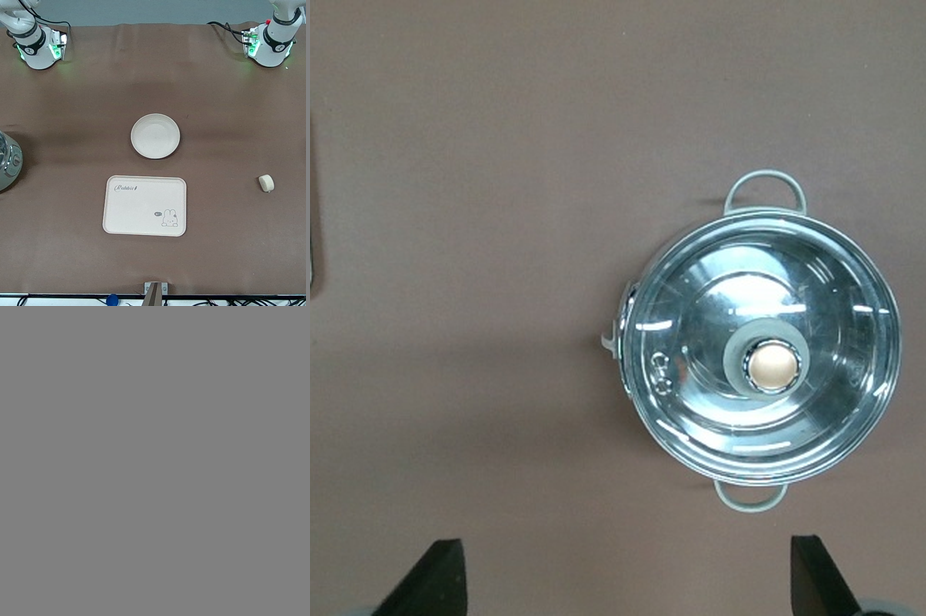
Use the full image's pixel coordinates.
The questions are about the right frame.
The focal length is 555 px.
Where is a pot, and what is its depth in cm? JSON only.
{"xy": [762, 365], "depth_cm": 45.1}
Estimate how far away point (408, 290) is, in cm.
60.3
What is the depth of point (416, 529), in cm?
64.9
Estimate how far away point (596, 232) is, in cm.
59.0
